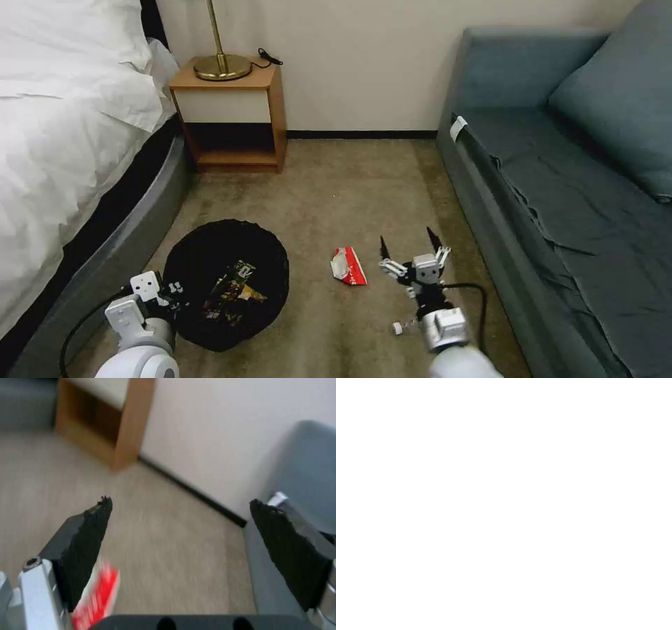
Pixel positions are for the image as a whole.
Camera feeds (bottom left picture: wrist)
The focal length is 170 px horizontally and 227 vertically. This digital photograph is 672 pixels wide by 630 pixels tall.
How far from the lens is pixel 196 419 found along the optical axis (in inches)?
42.04

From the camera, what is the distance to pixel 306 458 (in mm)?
832

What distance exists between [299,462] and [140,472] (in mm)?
880

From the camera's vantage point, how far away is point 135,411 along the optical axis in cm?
95.4

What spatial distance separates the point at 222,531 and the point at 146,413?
28.65 inches

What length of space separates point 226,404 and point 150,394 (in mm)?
466

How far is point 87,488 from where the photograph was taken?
74.8 centimetres

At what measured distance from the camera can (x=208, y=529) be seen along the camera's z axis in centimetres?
94.2

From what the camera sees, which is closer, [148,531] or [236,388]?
[148,531]

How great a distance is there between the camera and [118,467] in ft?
3.230

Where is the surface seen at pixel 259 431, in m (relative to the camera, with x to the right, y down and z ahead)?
(0.535, -0.321, 0.992)

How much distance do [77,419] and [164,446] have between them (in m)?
0.560

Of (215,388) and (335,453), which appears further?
(215,388)

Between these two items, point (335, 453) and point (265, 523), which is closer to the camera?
point (265, 523)

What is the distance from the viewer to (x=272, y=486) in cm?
92.3

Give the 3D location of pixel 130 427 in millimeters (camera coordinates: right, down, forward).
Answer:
(-215, -327, 960)

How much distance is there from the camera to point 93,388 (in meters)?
0.846

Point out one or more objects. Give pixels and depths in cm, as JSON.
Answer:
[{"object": "red-and-white wrapper", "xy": [98, 595], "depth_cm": 41.9}]
